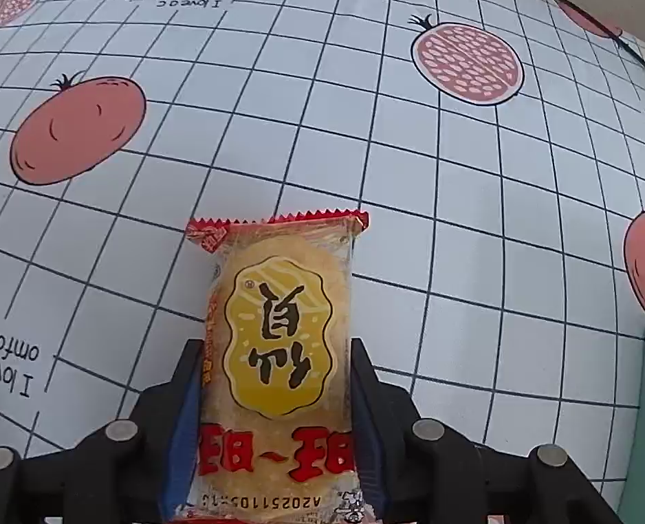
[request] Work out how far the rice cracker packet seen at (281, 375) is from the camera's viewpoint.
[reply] 9.8 cm
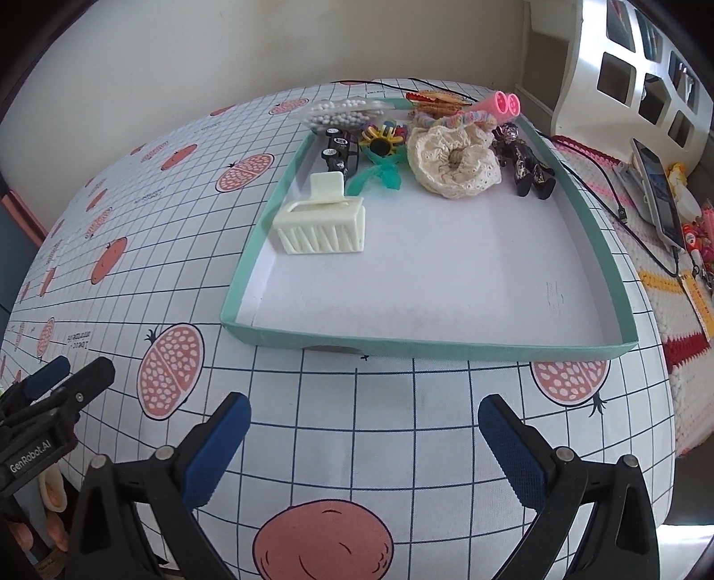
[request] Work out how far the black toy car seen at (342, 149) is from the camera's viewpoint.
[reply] 18.2 cm
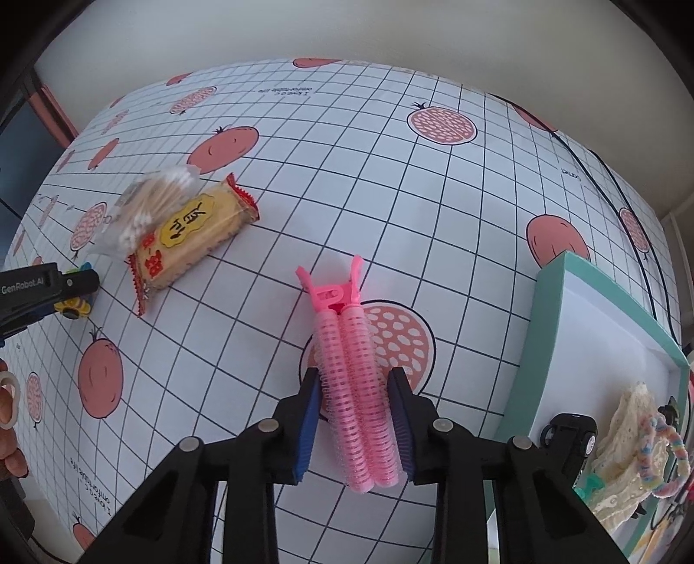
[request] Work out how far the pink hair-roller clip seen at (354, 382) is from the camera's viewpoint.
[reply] 11.3 cm
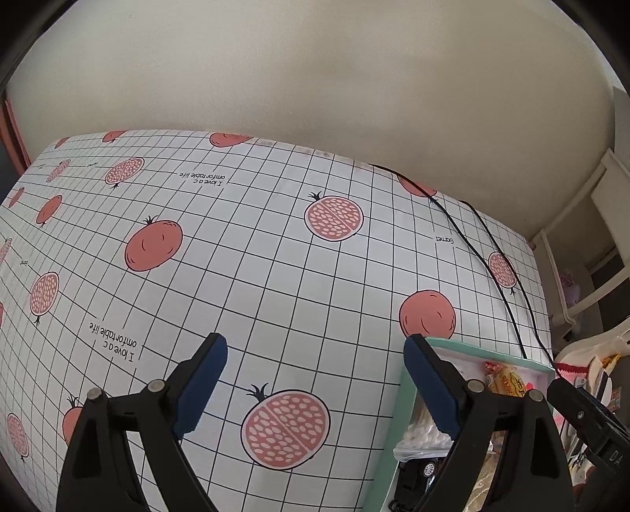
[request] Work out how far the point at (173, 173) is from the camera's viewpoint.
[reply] 26.1 cm
